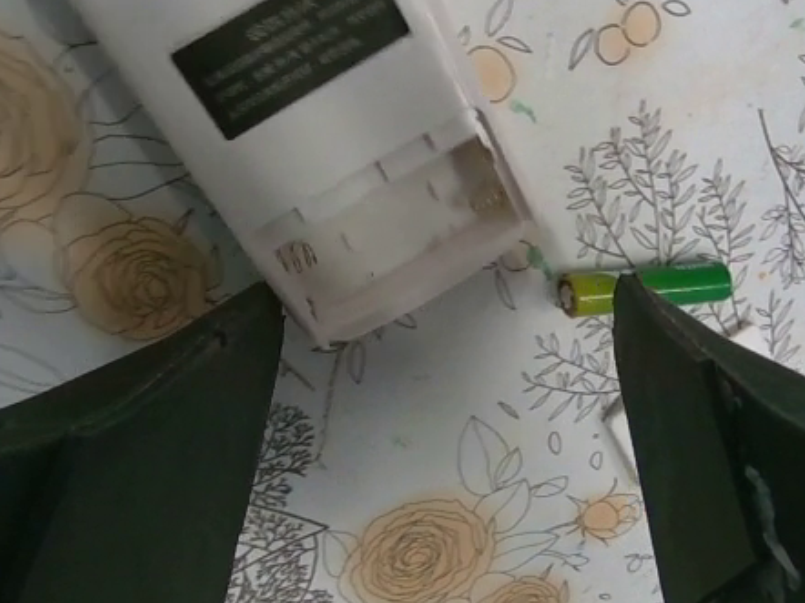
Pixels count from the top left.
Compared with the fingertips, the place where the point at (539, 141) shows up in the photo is higher.
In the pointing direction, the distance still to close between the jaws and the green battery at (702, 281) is 1.6 cm.
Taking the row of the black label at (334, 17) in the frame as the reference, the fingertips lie below it.
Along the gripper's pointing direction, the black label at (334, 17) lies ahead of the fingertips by 2.0 cm.
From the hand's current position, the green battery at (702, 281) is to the right.
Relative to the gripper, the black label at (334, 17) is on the left.
